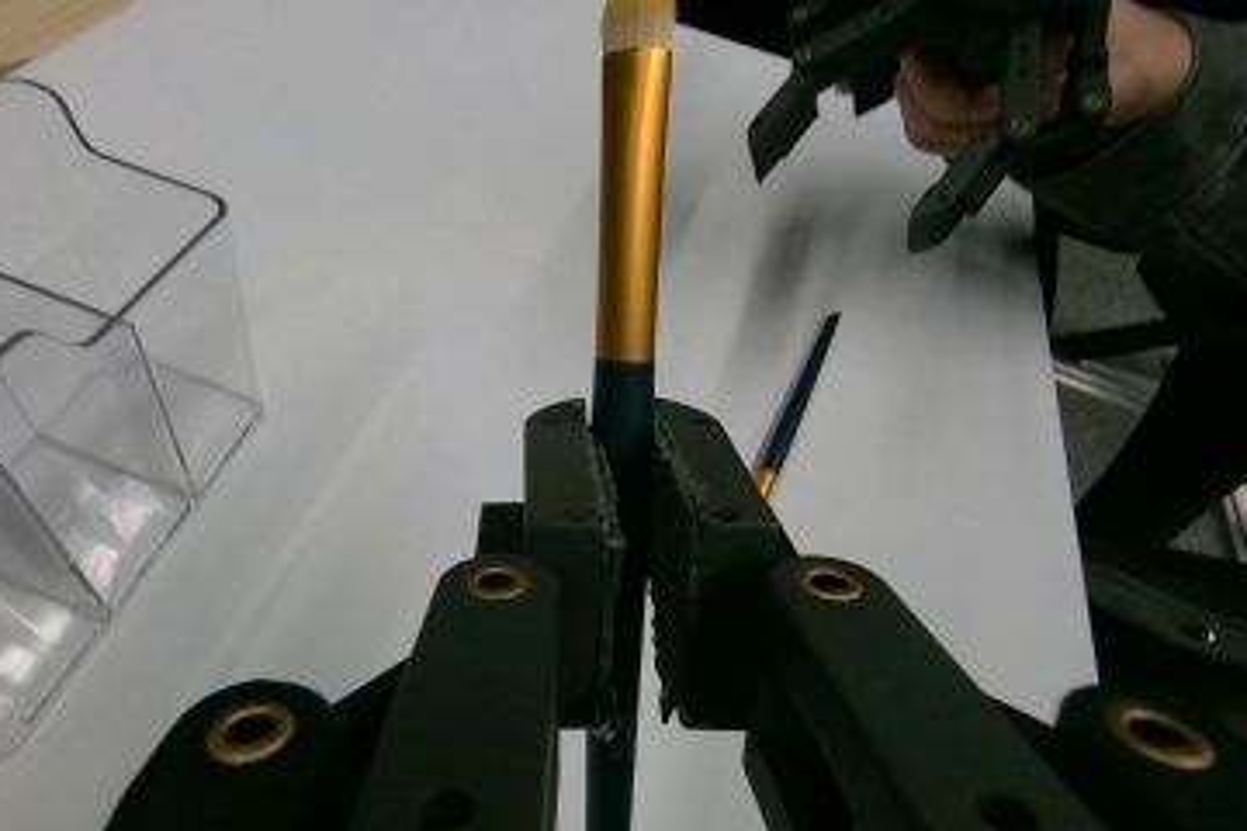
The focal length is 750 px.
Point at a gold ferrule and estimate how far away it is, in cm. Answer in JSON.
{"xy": [635, 67], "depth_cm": 8.7}
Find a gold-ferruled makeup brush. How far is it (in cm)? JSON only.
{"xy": [607, 756], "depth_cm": 9.9}
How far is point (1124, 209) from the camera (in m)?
0.344
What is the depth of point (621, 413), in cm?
9.4
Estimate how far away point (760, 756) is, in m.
0.072
